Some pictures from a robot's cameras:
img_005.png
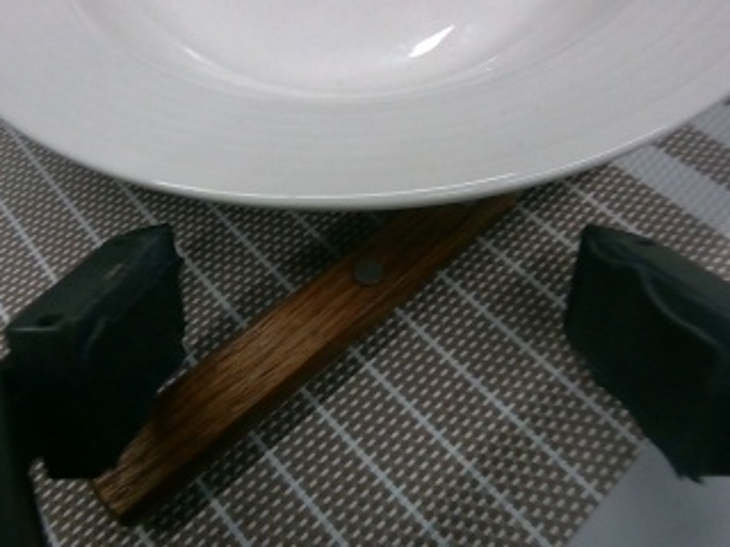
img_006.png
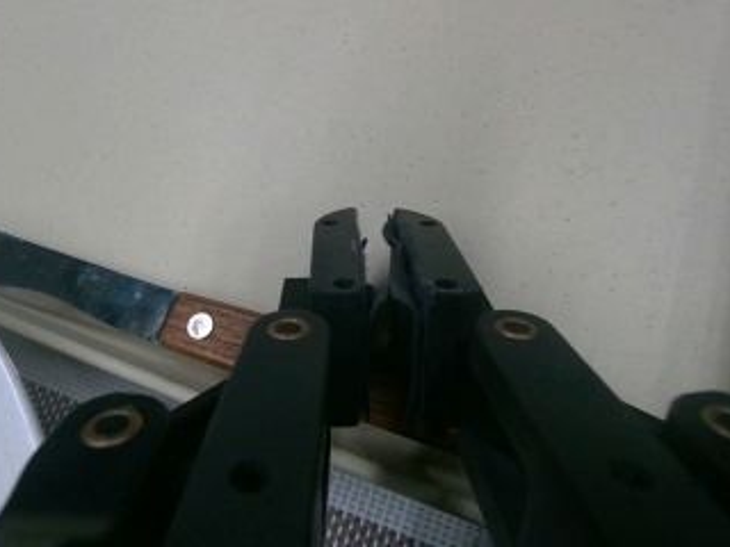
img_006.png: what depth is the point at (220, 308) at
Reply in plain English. I'd estimate 10.4 centimeters.
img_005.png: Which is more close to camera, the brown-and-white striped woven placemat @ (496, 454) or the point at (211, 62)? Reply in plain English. The closer one is the brown-and-white striped woven placemat @ (496, 454).
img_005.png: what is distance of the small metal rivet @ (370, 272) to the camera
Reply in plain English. It's 10.2 centimeters away.
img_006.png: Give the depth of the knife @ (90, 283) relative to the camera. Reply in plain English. About 11.7 centimeters.
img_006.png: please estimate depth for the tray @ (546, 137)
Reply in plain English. Depth: 11.8 centimeters.
